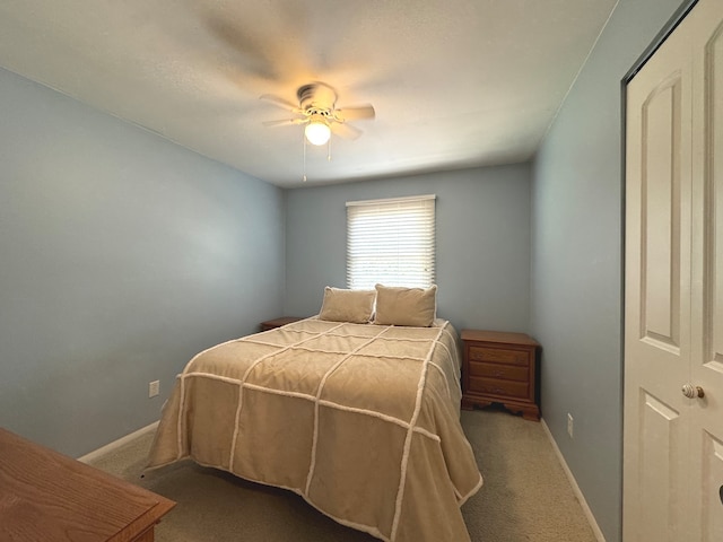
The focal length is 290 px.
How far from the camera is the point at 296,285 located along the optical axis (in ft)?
13.0

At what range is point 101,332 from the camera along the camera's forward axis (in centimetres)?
205

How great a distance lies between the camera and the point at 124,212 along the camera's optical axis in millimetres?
2180

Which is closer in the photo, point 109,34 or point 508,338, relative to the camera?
point 109,34

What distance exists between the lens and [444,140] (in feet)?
8.34

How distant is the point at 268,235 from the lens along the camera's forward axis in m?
3.72

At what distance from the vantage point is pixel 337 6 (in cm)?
124

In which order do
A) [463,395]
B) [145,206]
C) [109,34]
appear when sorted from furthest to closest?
[463,395]
[145,206]
[109,34]

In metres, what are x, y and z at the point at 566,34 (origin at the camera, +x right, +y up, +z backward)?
(0.96, 1.11, -1.37)

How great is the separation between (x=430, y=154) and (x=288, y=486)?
9.19 ft

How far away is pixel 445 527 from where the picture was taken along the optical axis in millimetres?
1144

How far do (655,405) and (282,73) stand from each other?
7.33ft

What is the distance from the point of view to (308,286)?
390 cm

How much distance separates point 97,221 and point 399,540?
2.59m

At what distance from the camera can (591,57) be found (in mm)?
1471

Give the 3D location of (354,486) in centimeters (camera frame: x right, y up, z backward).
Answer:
(-3, -96, -130)

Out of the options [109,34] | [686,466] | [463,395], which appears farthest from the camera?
[463,395]

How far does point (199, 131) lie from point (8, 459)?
2313 mm

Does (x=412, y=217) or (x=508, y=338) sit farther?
(x=412, y=217)

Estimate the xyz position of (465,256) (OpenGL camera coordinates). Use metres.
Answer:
(1.15, 0.16, -3.21)

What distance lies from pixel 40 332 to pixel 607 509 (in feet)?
10.3

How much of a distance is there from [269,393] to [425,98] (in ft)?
6.67

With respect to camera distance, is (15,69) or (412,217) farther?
(412,217)
